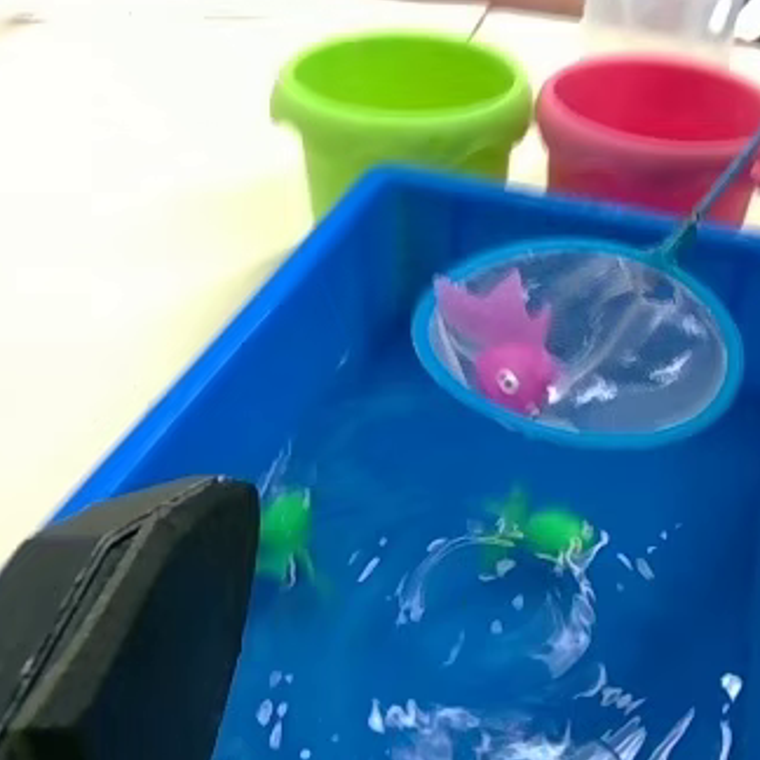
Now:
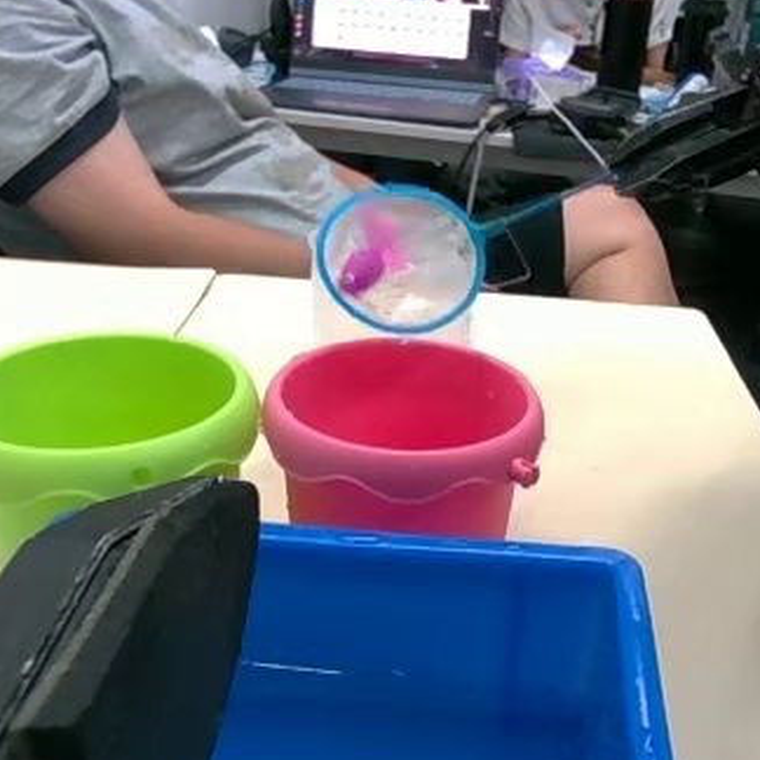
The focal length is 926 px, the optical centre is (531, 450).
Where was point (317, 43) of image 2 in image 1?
out of view
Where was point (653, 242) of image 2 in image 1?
out of view
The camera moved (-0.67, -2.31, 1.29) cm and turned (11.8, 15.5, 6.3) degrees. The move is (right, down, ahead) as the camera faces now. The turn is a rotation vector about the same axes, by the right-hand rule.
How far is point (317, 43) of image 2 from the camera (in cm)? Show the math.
Match in image 1: out of view, so can't triangulate
Estimated depth ≈ 132.5 cm
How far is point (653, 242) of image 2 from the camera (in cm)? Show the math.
Match in image 1: out of view, so can't triangulate
Estimated depth ≈ 102.0 cm
